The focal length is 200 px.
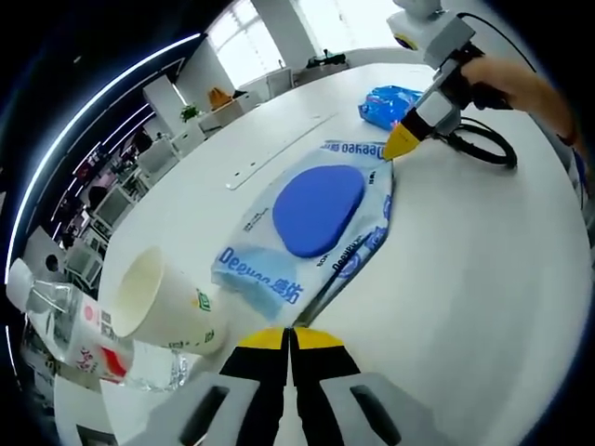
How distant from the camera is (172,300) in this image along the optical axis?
4.02 inches

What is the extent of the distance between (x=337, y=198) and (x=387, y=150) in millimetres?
79

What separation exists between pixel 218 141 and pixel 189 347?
0.66 meters

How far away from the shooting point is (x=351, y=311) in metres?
0.13

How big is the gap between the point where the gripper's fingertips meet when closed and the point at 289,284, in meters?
0.03

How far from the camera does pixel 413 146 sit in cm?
14.9

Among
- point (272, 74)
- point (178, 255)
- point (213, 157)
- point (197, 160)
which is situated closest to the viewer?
point (178, 255)

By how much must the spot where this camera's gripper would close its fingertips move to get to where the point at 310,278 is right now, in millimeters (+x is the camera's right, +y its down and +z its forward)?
(15, -17, 26)

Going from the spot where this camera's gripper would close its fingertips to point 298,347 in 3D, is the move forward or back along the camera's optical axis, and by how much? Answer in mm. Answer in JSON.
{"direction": "back", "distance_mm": 40}

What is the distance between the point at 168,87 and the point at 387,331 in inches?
224.93

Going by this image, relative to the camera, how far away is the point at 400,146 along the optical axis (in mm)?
159

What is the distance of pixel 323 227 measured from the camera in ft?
0.56

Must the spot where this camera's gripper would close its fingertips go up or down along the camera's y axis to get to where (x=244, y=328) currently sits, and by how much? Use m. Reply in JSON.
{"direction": "down", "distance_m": 0.029}

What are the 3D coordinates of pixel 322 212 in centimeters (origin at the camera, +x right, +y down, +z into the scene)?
(2.5, -2.1, 17.9)

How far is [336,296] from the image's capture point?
14.2 centimetres

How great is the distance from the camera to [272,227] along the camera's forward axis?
0.19 m

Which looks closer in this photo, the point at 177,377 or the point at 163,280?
the point at 163,280

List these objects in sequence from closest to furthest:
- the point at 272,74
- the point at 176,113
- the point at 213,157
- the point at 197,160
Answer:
the point at 213,157 → the point at 197,160 → the point at 272,74 → the point at 176,113

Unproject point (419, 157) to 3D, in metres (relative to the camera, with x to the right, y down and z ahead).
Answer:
(0.160, -0.099, 0.200)

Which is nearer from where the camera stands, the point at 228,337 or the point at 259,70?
the point at 228,337

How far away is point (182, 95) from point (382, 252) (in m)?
5.68

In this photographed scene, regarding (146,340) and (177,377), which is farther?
(177,377)

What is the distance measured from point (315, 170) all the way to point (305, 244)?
0.10 meters

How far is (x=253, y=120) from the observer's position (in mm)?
616

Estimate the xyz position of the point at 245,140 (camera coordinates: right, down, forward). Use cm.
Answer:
(-12.7, -24.9, 46.6)

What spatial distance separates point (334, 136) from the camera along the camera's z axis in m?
0.30

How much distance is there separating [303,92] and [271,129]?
448 millimetres
